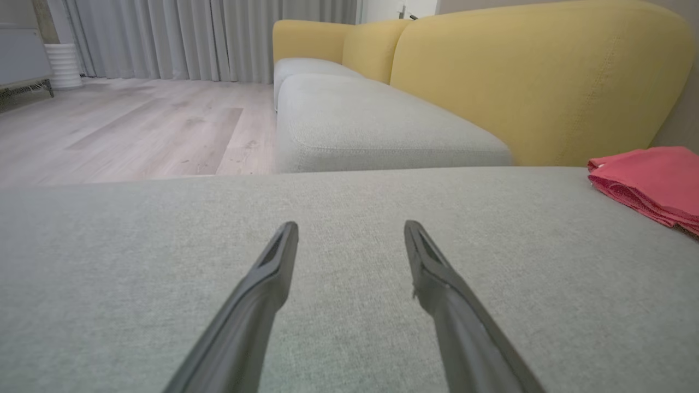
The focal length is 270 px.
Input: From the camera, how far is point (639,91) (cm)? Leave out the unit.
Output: 51.7
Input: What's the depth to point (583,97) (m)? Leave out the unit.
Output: 0.538
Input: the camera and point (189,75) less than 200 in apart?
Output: Yep
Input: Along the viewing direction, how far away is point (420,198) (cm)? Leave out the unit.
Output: 26.9
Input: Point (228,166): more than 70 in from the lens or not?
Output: Nope
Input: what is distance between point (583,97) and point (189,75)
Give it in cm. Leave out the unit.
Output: 360.2
